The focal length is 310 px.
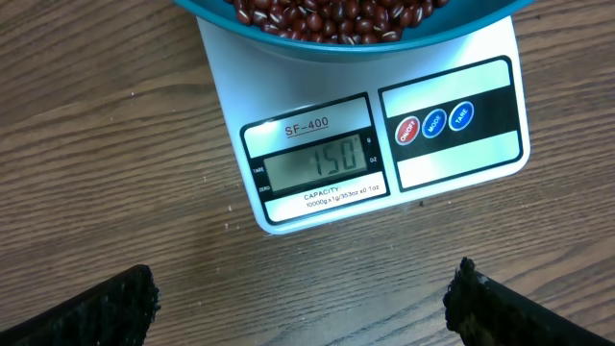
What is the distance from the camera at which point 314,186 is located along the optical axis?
167 mm

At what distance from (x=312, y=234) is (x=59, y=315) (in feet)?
0.438

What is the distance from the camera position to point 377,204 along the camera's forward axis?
0.555ft

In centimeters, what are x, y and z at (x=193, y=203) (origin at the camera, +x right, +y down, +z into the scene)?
(-6.8, 1.8, 18.5)

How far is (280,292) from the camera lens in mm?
188

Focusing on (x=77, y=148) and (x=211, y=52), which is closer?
(x=211, y=52)

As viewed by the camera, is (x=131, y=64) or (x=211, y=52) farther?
(x=131, y=64)

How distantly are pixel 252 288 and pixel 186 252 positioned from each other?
0.148ft

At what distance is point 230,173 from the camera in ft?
0.603

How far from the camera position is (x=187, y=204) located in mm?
185

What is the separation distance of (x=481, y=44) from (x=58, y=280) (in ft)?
0.905

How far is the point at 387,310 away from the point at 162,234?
5.63 inches

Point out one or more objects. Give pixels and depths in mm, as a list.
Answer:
- scale (461, 159): 165 mm

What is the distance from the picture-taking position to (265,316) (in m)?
0.189

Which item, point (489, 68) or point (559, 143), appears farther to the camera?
point (559, 143)

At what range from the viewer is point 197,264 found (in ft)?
0.615

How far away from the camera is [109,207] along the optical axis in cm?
18.6

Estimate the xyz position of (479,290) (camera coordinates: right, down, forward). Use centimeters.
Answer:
(4.6, 3.2, 8.4)
